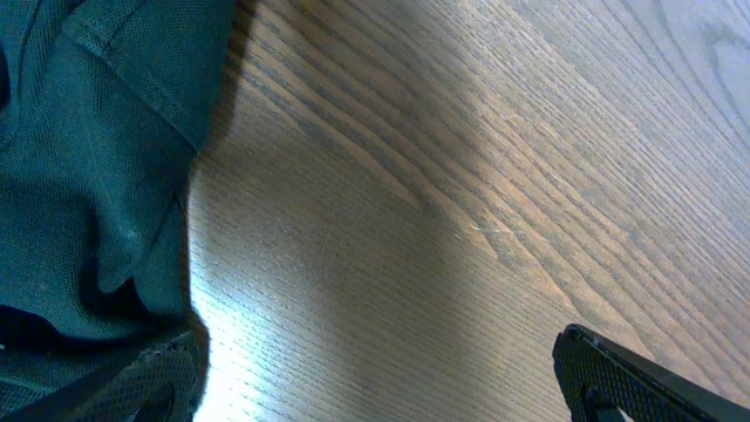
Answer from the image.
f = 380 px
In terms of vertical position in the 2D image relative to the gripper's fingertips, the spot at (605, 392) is further down.
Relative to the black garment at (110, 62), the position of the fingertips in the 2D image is lower.
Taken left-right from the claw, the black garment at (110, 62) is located 87 mm left.
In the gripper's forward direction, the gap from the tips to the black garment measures 62 mm.
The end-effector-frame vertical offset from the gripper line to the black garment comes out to 62 mm up.
